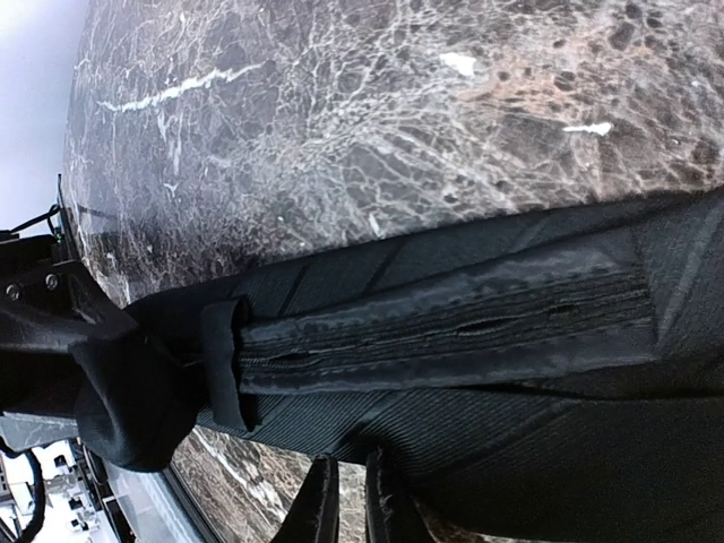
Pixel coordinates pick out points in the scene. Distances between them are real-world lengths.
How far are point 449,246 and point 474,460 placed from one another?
0.046 m

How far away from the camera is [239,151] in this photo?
0.401 ft

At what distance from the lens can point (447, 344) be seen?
75 millimetres

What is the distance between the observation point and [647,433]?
0.164ft

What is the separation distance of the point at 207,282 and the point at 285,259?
38mm

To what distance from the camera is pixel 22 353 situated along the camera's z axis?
0.330 ft

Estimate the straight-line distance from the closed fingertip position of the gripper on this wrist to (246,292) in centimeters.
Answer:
6.0

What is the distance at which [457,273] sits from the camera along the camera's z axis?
73mm

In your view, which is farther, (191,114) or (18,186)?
(18,186)

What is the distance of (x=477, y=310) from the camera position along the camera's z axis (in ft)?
0.233

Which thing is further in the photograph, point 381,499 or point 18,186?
point 18,186

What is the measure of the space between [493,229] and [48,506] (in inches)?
134.31

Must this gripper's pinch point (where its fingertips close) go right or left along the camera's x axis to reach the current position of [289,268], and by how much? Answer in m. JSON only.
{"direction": "left", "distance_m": 0.018}

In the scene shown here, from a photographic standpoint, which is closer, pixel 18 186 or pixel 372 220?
pixel 372 220

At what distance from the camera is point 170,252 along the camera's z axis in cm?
17.1

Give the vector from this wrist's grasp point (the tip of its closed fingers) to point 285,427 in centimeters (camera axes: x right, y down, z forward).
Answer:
(-2.0, -0.6, 1.5)

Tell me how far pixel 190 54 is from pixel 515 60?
5.69 inches

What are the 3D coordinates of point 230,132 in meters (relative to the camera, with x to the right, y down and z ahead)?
(-0.042, -0.049, 0.125)

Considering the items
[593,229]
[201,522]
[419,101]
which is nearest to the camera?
[593,229]

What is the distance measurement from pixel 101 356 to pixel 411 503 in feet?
0.293

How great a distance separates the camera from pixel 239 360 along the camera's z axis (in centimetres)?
11.1

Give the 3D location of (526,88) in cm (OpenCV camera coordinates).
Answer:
(3.2, -3.3, 6.0)

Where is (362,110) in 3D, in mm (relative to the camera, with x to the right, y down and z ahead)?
(3, -38, 86)

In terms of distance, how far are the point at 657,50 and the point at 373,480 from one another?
0.101 m

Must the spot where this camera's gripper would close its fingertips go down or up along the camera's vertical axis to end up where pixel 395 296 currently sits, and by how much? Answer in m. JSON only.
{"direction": "up", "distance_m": 0.047}

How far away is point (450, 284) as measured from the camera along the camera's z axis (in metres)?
0.074

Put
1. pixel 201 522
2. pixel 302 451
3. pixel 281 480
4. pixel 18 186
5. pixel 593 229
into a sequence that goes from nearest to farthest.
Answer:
1. pixel 593 229
2. pixel 302 451
3. pixel 281 480
4. pixel 201 522
5. pixel 18 186
